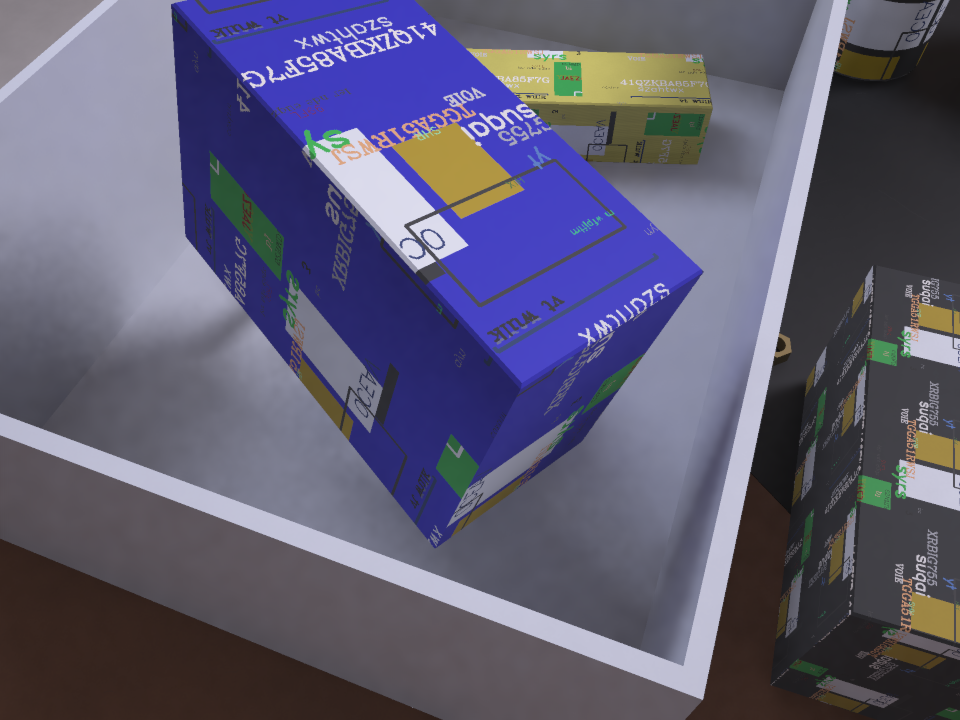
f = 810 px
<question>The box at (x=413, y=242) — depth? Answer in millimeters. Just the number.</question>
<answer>189</answer>
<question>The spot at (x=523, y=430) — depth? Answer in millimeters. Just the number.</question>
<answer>205</answer>
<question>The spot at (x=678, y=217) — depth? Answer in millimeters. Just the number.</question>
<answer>401</answer>
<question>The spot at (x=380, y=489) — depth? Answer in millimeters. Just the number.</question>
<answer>315</answer>
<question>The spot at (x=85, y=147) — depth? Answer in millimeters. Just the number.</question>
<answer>310</answer>
